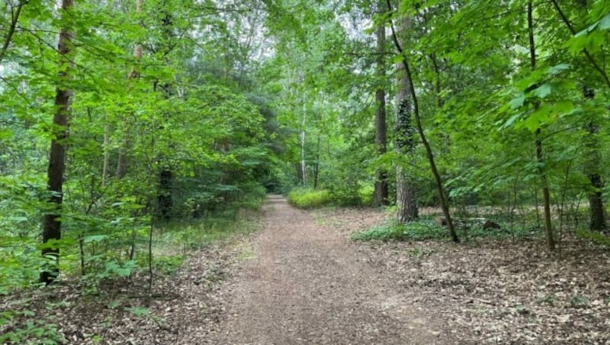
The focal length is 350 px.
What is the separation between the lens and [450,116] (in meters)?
5.80

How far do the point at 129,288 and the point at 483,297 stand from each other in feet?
16.8

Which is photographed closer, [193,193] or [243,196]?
[193,193]

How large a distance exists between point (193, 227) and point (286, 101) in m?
4.91

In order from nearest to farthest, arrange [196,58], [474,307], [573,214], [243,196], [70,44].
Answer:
1. [70,44]
2. [474,307]
3. [573,214]
4. [196,58]
5. [243,196]

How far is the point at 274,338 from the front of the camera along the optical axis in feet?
13.2

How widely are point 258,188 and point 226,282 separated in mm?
16349

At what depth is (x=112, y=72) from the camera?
4.16 metres

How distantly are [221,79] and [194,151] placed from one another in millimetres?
6824

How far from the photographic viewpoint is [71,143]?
4.48 m

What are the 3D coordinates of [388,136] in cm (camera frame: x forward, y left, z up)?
(1041, -249, 108)

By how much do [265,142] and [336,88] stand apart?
9785mm

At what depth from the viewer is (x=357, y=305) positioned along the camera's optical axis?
15.9ft

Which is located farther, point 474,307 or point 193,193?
point 193,193

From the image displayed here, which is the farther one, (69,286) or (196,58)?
(196,58)

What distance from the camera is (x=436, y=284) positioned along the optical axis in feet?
17.8

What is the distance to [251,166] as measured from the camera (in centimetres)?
1588

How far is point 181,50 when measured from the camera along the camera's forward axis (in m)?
10.5

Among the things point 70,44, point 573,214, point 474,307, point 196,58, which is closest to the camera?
point 70,44

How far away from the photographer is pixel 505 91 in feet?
9.83

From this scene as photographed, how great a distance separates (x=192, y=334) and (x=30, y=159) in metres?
7.05

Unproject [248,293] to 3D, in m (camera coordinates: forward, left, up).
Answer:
(5.54, 0.90, -1.92)

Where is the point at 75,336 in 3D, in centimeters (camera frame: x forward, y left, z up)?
(383, 252, -180)
